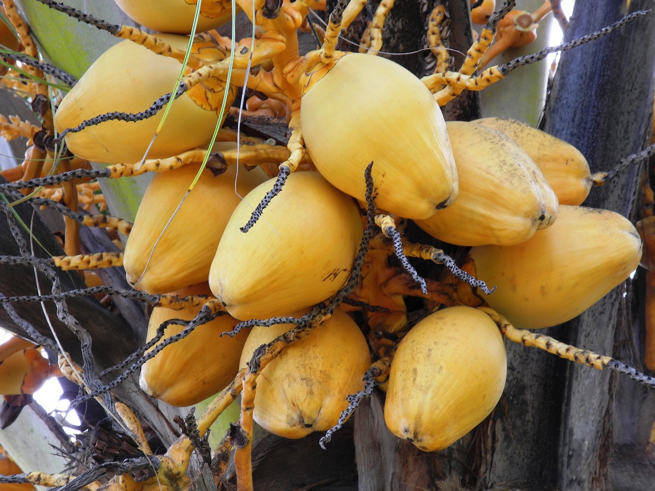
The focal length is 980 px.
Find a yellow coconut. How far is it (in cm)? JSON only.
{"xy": [137, 94], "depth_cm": 112.3}
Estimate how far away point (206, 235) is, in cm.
114.3
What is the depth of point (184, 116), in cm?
113.0
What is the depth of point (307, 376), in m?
1.12
